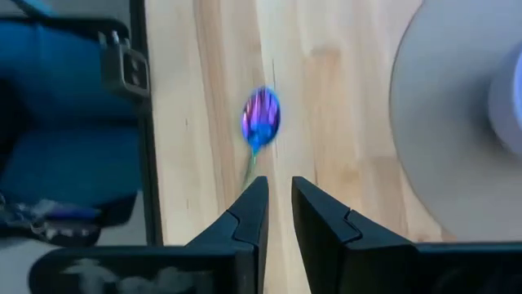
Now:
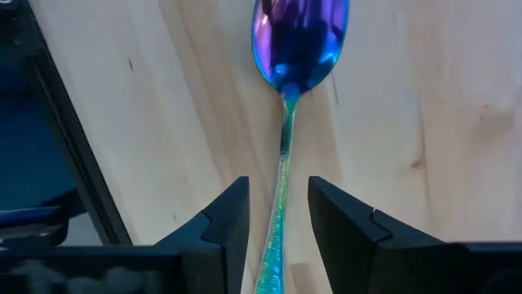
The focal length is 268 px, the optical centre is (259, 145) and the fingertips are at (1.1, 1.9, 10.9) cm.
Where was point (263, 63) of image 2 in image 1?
[244, 129]
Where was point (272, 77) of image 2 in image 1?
[247, 136]
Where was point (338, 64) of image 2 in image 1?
[278, 134]
